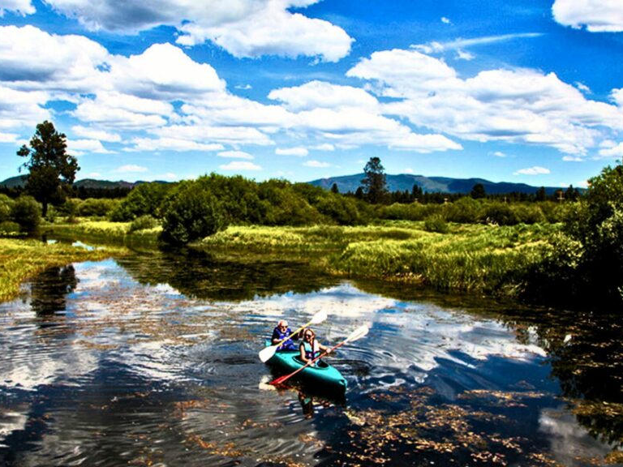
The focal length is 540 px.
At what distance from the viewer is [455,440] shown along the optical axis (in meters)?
12.7

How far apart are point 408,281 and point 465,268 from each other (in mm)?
3945

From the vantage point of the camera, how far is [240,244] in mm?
66428

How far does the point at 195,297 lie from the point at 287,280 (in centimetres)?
909

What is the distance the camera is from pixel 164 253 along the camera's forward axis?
187ft

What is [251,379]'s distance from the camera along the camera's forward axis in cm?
1652

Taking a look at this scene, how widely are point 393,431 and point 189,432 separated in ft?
15.9

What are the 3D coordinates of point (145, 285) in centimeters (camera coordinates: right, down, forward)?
(-1062, 335, 3394)

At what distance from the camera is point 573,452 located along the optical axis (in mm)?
12369

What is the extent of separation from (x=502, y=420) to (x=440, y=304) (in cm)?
1578

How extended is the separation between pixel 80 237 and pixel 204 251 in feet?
83.9

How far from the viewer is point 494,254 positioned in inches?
1441

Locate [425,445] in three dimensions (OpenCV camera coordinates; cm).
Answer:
(259, 484, 1243)

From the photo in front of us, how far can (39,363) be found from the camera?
16.9 m

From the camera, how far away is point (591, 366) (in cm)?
1891

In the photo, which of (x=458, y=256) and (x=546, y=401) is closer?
(x=546, y=401)

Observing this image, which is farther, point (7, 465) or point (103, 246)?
point (103, 246)

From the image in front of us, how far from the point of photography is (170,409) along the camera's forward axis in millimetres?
13689

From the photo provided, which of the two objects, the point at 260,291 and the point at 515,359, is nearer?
the point at 515,359

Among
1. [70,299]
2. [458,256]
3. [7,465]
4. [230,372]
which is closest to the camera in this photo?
[7,465]

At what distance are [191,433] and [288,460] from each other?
2531mm

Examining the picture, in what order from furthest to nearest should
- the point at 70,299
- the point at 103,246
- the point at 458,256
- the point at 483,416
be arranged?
the point at 103,246
the point at 458,256
the point at 70,299
the point at 483,416

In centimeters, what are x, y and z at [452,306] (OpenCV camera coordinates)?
(753, 390, 2935)
